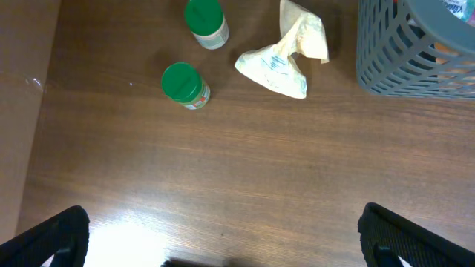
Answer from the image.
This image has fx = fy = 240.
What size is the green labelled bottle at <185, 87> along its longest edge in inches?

approximately 4 inches

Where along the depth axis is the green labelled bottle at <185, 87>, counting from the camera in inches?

approximately 16 inches

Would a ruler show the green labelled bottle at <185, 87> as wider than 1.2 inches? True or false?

true

